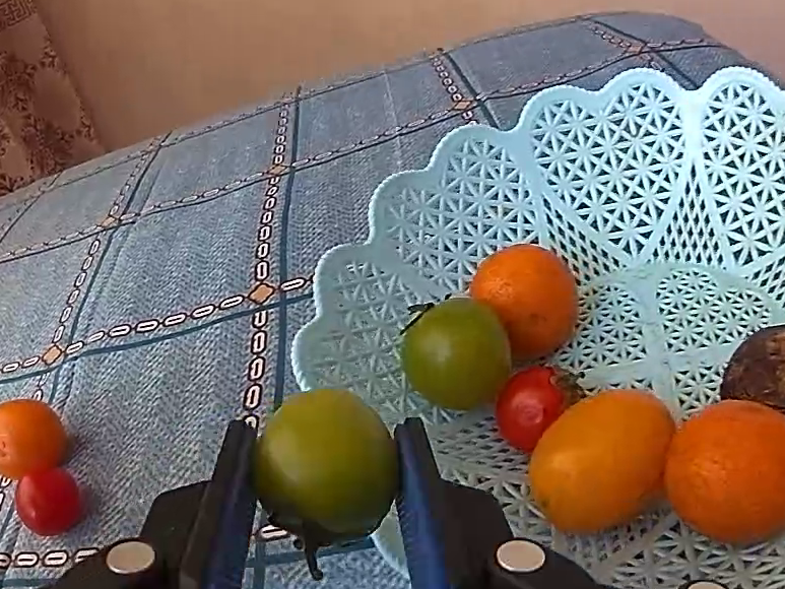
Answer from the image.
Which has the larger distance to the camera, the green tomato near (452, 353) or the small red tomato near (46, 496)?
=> the small red tomato
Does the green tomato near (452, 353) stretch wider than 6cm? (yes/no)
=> no
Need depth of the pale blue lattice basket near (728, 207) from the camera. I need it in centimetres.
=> 21.1cm
